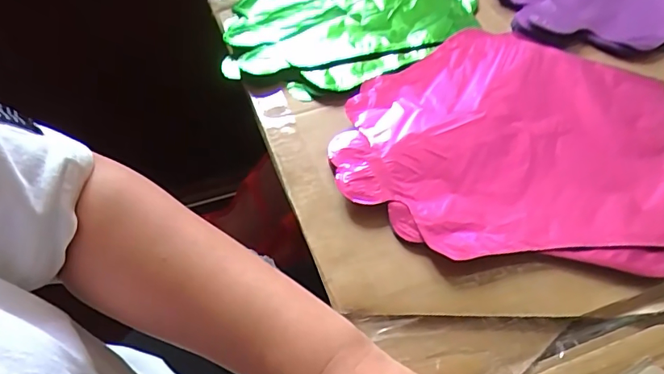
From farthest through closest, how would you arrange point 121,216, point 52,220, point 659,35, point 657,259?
point 659,35
point 657,259
point 121,216
point 52,220

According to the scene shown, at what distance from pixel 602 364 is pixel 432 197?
13.6cm

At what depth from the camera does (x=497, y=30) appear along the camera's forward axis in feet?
1.58

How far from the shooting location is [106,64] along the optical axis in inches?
17.96

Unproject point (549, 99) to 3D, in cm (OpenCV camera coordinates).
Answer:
(17.9, -7.2, 40.7)

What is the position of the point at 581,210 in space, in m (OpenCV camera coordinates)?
(0.166, 0.016, 0.331)

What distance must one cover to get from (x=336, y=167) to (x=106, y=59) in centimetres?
26.4

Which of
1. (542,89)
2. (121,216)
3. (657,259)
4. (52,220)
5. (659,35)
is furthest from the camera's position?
(659,35)

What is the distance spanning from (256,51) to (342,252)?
250 mm

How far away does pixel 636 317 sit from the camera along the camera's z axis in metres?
0.29

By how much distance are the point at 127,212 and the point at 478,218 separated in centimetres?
22.3

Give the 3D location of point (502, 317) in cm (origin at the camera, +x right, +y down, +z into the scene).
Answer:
(10.0, 7.8, 28.9)

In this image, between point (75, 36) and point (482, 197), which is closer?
point (482, 197)

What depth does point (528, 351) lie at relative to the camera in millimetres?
280

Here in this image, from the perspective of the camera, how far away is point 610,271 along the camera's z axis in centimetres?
30.4

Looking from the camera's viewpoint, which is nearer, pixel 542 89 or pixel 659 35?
pixel 542 89

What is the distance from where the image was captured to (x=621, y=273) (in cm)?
30.3

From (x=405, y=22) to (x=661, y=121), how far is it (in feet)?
0.80

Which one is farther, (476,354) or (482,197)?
(482,197)

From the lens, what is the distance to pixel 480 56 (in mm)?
444

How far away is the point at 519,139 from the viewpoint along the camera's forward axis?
0.38 m

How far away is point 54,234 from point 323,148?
0.20m

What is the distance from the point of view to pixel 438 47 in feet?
1.48
